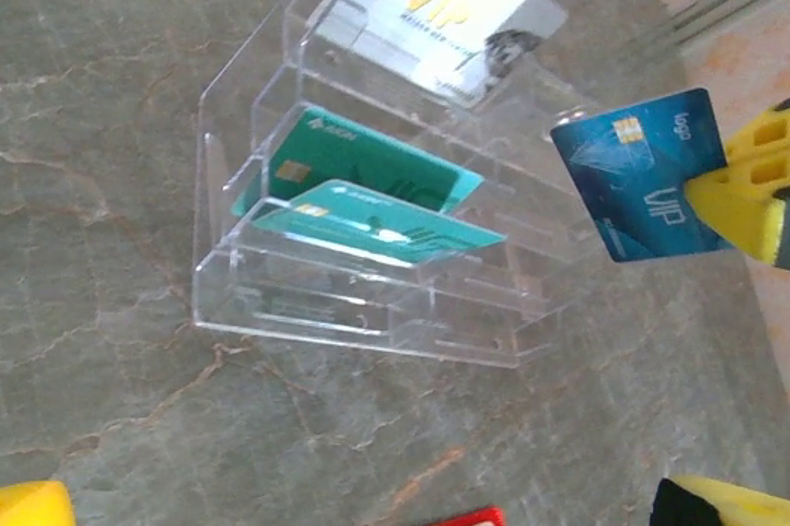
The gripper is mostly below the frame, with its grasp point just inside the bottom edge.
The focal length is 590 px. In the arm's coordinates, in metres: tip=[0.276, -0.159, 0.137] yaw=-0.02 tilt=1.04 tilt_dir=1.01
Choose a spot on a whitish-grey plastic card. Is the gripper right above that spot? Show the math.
Whitish-grey plastic card: pixel (443, 2)
Going straight down, the gripper lands at: (98, 518)
Error right in the picture: about 0.061 m
Error up in the picture: about 0.168 m
Picture right, in the arm's axes = (cos(yaw), sin(yaw)) = (cos(-0.02), sin(-0.02)) = (1.000, -0.020)
Picture up, in the arm's axes = (-sin(yaw), cos(yaw)) = (0.020, 1.000)
Move = error right * picture right + error up * picture up = 0.061 * (1.000, -0.020) + 0.168 * (0.020, 1.000) = (0.064, 0.167) m
Goal = tip + move = (0.276, -0.159) + (0.064, 0.167) = (0.340, 0.008) m
Length of the move = sqrt(0.064^2 + 0.167^2) = 0.179 m
Lined up (within 0.02 m)? 0.179 >= 0.02, so no
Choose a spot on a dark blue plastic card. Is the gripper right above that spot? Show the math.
Dark blue plastic card: pixel (634, 176)
Going straight down, the gripper lands at: (98, 518)
Error right in the picture: about 0.150 m
Error up in the picture: about 0.125 m
Picture right, in the arm's axes = (cos(yaw), sin(yaw)) = (cos(-0.02), sin(-0.02)) = (1.000, -0.020)
Picture up, in the arm's axes = (-sin(yaw), cos(yaw)) = (0.020, 1.000)
Move = error right * picture right + error up * picture up = 0.150 * (1.000, -0.020) + 0.125 * (0.020, 1.000) = (0.152, 0.122) m
Goal = tip + move = (0.276, -0.159) + (0.152, 0.122) = (0.428, -0.037) m
Length of the move = sqrt(0.152^2 + 0.122^2) = 0.195 m
Lined up (within 0.02 m)? 0.195 >= 0.02, so no
